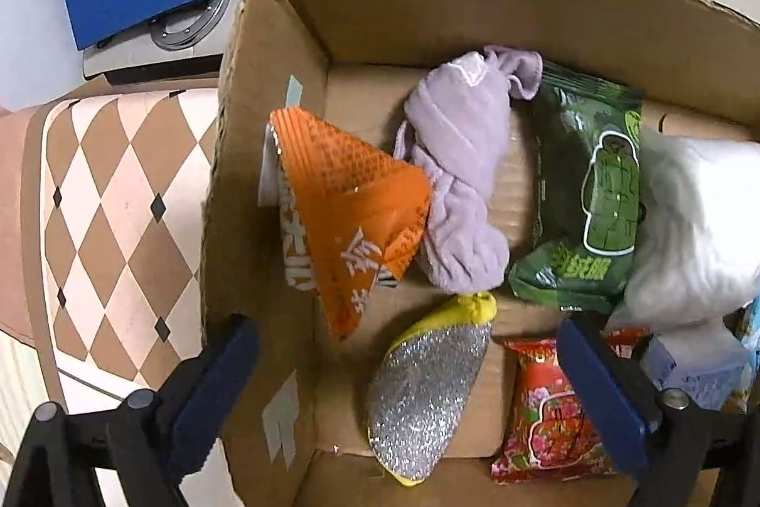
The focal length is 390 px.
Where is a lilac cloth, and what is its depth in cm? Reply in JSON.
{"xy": [455, 126], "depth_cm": 15.4}
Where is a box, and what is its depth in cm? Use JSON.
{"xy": [351, 16], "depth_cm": 13.8}
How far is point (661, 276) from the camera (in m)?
0.16
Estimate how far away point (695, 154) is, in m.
0.14
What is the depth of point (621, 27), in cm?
12.2
